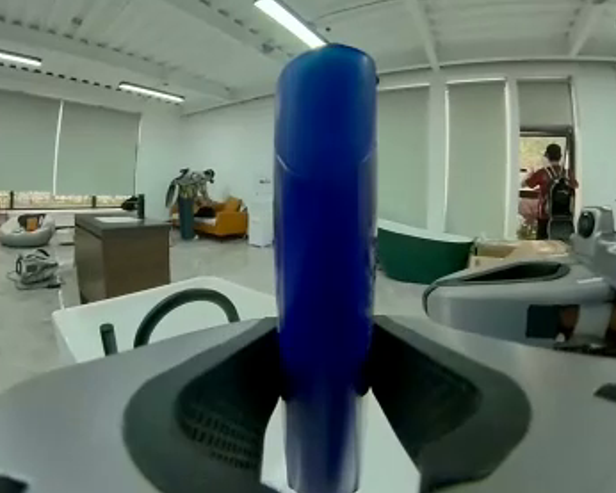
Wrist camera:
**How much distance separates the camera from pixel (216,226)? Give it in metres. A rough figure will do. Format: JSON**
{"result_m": 4.5}

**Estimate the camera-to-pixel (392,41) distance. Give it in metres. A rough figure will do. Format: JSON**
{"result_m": 2.5}

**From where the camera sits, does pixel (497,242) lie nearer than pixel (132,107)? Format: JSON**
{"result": true}

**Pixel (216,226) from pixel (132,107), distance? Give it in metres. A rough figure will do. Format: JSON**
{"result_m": 2.9}

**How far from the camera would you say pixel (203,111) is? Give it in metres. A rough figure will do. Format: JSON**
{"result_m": 5.0}

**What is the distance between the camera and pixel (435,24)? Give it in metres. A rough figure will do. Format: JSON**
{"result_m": 2.1}

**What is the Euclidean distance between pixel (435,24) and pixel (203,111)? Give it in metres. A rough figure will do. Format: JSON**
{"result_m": 4.7}

